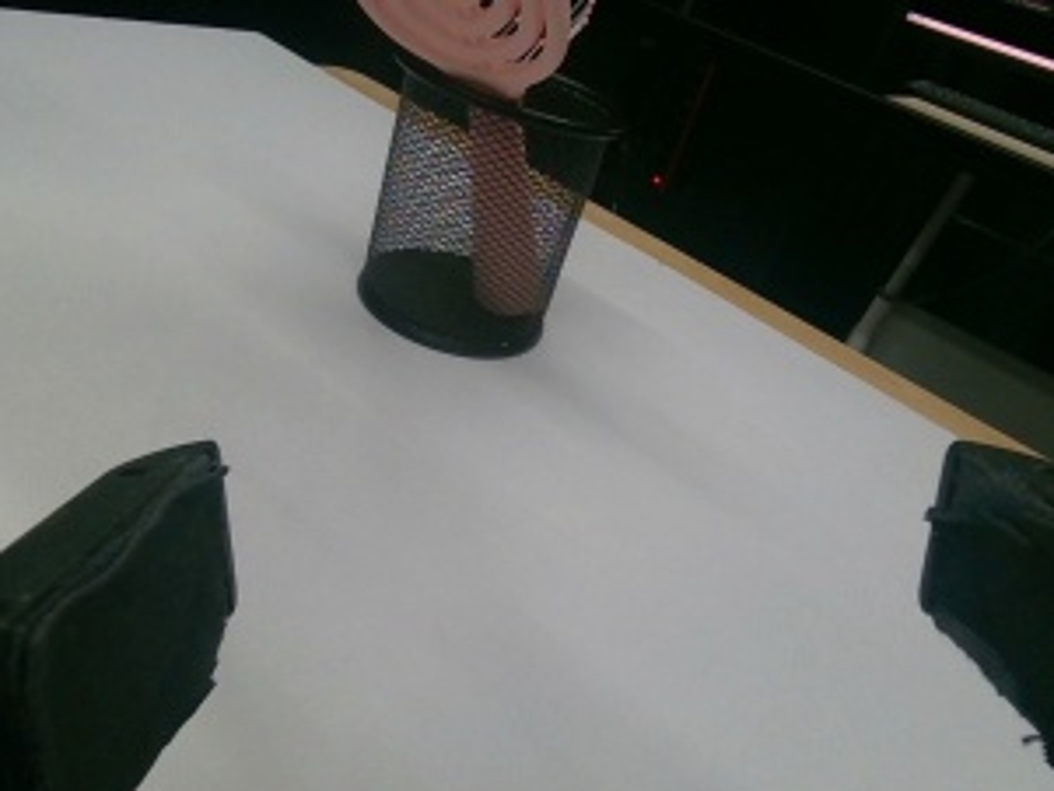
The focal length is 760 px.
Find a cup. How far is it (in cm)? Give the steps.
Location: (495, 159)
Endpoints: (460, 355), (508, 104)
Size in pixels = sqrt((508 - 460)^2 + (355 - 104)^2) = 256 px
True size ≈ 9.7 cm
Depth = focal length * true size / size in pixels = 760 * 9.7 / 256 = 28.8 cm
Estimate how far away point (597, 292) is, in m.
0.40
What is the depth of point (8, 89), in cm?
37.8
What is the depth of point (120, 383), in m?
0.23
